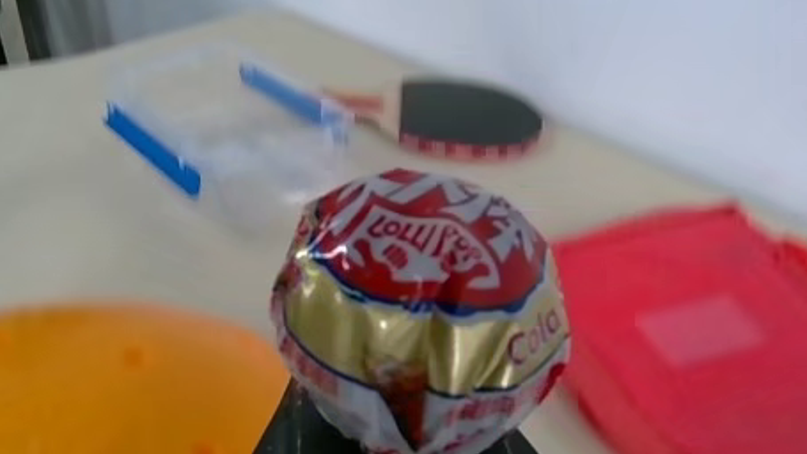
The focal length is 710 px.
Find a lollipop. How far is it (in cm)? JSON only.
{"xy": [417, 316], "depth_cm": 6.0}
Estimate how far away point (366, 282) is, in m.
0.061
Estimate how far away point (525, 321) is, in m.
0.061
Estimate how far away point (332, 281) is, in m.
0.063
